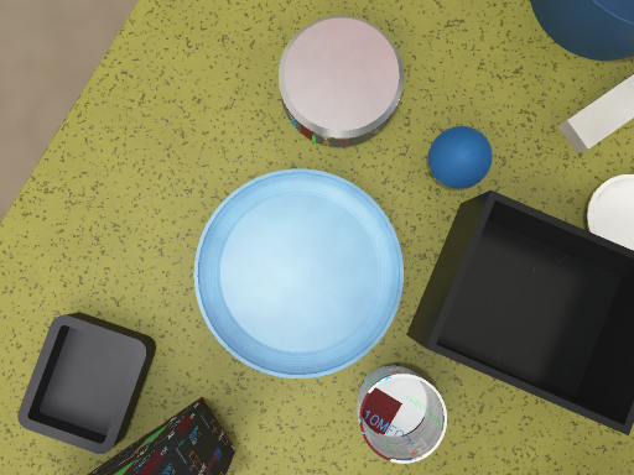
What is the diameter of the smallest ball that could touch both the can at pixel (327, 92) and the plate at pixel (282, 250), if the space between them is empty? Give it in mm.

20 mm

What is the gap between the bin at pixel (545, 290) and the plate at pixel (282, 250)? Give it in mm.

15 mm

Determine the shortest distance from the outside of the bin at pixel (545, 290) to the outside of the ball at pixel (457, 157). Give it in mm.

8 mm

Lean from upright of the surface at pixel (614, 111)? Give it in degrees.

90 degrees

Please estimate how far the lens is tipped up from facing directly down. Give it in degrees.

3 degrees

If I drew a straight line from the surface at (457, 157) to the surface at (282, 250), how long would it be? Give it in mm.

135 mm

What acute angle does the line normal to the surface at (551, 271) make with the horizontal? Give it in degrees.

90 degrees

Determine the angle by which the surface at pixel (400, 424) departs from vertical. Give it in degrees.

90 degrees

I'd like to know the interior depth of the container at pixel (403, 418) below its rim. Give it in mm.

40 mm

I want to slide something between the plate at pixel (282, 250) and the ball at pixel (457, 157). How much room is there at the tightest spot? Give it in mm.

42 mm

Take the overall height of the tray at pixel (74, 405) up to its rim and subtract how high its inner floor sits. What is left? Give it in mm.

15 mm

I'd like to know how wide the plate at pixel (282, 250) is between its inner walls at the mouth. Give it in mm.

141 mm

